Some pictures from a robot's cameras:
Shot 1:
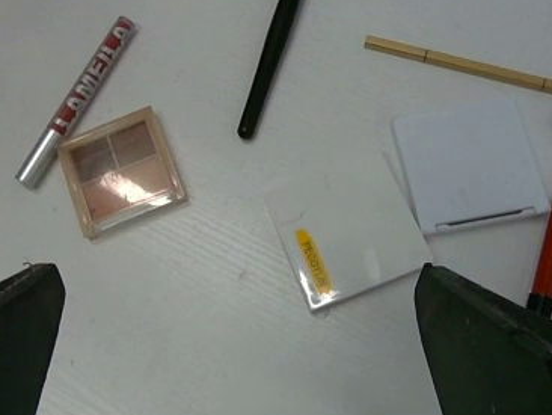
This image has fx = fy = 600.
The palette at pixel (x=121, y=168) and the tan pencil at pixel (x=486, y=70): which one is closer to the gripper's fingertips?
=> palette
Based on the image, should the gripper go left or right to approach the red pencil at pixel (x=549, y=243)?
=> right
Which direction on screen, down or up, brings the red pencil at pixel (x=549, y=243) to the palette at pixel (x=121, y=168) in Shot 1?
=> up
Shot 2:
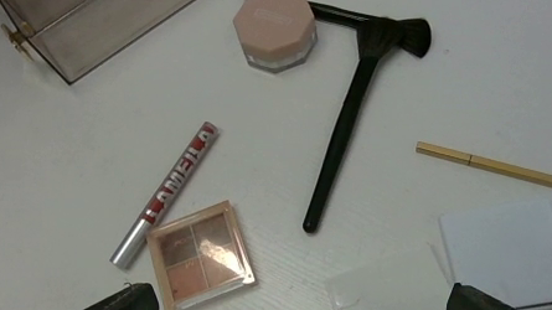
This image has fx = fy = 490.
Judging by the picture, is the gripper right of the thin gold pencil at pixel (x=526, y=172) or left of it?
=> left
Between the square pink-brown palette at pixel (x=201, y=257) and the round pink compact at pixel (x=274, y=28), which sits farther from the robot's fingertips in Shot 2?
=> round pink compact
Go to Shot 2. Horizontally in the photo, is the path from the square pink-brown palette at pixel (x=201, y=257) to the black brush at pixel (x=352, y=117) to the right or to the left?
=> right
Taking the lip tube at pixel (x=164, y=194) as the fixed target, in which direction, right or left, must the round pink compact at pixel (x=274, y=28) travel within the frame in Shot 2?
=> left
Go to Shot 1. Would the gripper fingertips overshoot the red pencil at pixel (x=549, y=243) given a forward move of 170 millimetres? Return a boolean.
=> True
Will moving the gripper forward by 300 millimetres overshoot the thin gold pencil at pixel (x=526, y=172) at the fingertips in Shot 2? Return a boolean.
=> True
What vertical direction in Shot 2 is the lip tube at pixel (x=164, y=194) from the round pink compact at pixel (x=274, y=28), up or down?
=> down
